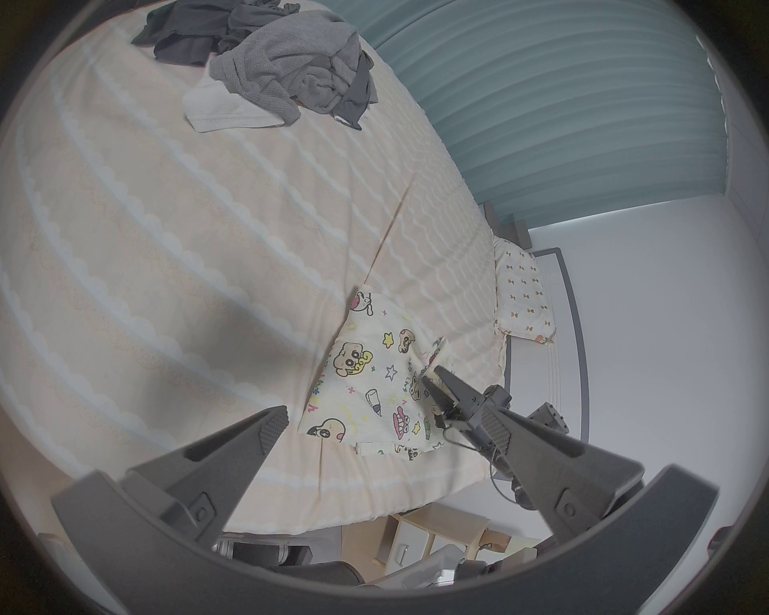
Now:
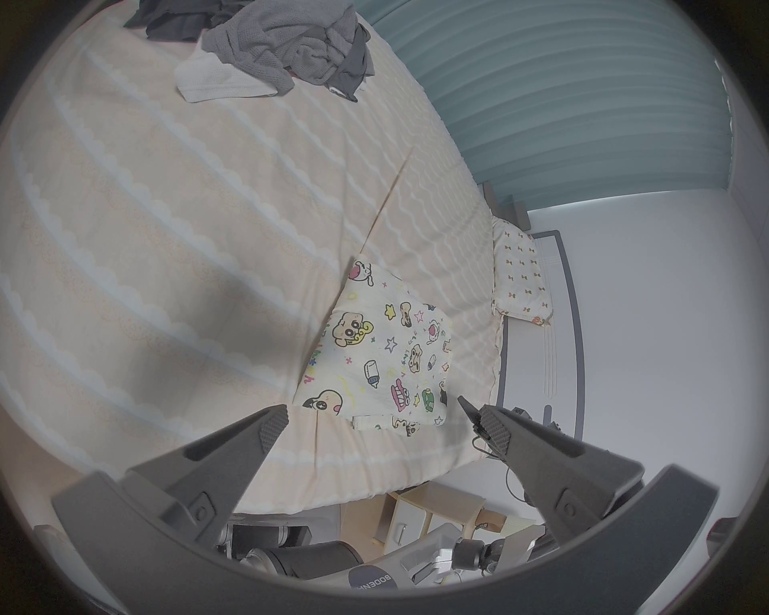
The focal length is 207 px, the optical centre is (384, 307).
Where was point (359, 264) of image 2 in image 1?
[359, 295]
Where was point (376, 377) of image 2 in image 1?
[378, 406]
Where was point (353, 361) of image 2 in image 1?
[355, 390]
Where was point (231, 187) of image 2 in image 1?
[240, 220]
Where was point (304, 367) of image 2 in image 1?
[309, 397]
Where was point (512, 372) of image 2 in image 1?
[515, 391]
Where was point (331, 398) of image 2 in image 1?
[334, 426]
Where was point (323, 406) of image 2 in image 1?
[327, 434]
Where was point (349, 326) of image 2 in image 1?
[349, 356]
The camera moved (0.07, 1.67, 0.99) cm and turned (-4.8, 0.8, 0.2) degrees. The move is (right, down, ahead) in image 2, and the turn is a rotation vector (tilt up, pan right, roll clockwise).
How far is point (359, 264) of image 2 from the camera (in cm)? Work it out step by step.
In image 1: (359, 295)
Lens distortion: small
Corrected for the turn = (359, 295) rotated by (4.8, -0.8, -0.2) degrees = (356, 278)
Disparity in y = 278 - 264 = 14 px
Pixels from centre = 278 - 307 = -29 px
Depth = (focal length · move down - pixels from centre · move ahead) / disparity = (207 · 1.67 - (-29) · 0.99) / 14 = (345.69 - (-28.71)) / 14 = 374.4 / 14 = 26.7 cm
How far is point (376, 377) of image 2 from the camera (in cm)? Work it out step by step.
In image 1: (378, 406)
Lens distortion: small
Corrected for the turn = (378, 406) rotated by (4.8, -0.8, -0.2) degrees = (376, 386)
Disparity in y = 386 - 377 = 9 px, too small to triangulate
Estimated depth ≈ 25.3 cm
